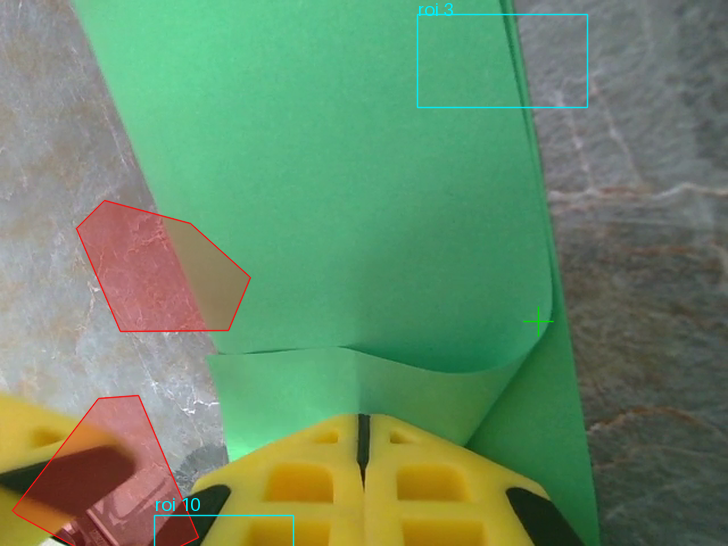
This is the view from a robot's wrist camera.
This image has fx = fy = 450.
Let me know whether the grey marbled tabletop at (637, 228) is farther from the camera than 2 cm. yes
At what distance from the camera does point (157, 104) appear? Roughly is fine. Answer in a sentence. The picture puts point (157, 104) at a depth of 11 cm.
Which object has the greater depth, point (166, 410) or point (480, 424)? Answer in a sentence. Of point (166, 410) and point (480, 424), the more distant from the viewpoint is point (166, 410).
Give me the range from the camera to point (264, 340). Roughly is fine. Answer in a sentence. From the lens, point (264, 340) is about 11 cm away.
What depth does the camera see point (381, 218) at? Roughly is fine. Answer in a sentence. The camera depth at point (381, 218) is 7 cm.
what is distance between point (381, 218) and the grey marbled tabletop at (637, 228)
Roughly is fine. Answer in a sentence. The segment joining point (381, 218) and the grey marbled tabletop at (637, 228) has a length of 4 cm.
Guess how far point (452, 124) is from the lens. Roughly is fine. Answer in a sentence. The distance between the lens and point (452, 124) is 6 cm.
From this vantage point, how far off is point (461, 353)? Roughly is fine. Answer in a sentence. The distance from the camera to point (461, 353) is 7 cm.
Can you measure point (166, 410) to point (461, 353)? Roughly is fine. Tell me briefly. Straight-line distance, point (166, 410) to point (461, 353): 15 cm.
